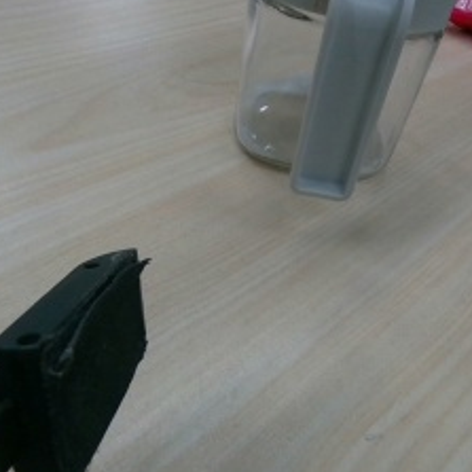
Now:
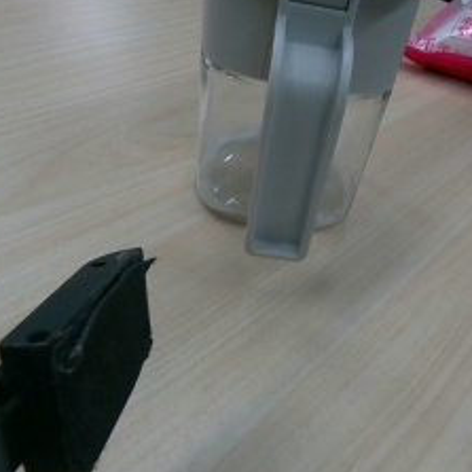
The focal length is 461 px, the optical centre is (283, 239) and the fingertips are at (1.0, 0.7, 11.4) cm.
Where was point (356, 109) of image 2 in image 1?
[409, 47]
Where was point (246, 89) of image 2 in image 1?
[296, 25]
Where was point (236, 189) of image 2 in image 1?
[273, 137]
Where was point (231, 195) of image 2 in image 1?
[269, 142]
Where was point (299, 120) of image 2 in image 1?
[357, 51]
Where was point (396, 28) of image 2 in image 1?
out of view
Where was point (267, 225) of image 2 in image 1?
[314, 164]
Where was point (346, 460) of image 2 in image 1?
[387, 396]
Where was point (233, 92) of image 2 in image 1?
[282, 27]
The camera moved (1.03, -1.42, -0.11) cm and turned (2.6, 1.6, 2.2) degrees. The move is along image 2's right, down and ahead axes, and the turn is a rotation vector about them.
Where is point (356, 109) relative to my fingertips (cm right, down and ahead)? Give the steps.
Same point in image 1: (409, 47)
Lens distortion: small
With the camera's turn undone = (409, 47) rotated by (-2.6, -1.6, -2.2) degrees = (386, 68)
Shift in y = 68 - 109 = -41 px
Pixels from centre = 68 - 239 = -171 px
Depth = (focal length * move down - pixels from centre * move ahead) / shift = (461 * (-1.42) - (-171) * (-0.11)) / (-41) = (-654.62 - 18.81) / (-41) = -673.43 / (-41) = 16.4 cm
Right of the camera = (x - centre x) * depth / focal length = (356 - 283) * 16.4 / 461 = 2.6 cm
Down from the camera = (y - centre y) * depth / focal length = (109 - 239) * 16.4 / 461 = -4.6 cm
From the fingertips = (right, down, depth) - fingertips = (2.6, -4.6, 16.4) - (1.0, 0.7, 11.4) = (1.6, -5.3, 5.0) cm
Between the fingers? no
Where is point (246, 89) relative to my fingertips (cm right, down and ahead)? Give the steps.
Same point in image 1: (296, 25)
Lens distortion: small
With the camera's turn undone = (296, 25) rotated by (-2.6, -1.6, -2.2) degrees = (275, 50)
Shift in y = 50 - 89 = -39 px
Pixels from centre = 50 - 239 = -189 px
Depth = (focal length * move down - pixels from centre * move ahead) / shift = (461 * (-1.42) - (-189) * (-0.11)) / (-39) = (-654.62 - 20.79) / (-39) = -675.41 / (-39) = 17.3 cm
Right of the camera = (x - centre x) * depth / focal length = (246 - 283) * 17.3 / 461 = -1.4 cm
Down from the camera = (y - centre y) * depth / focal length = (89 - 239) * 17.3 / 461 = -5.6 cm
From the fingertips = (right, down, depth) - fingertips = (-1.4, -5.6, 17.3) - (1.0, 0.7, 11.4) = (-2.4, -6.3, 5.9) cm
Between the fingers? no
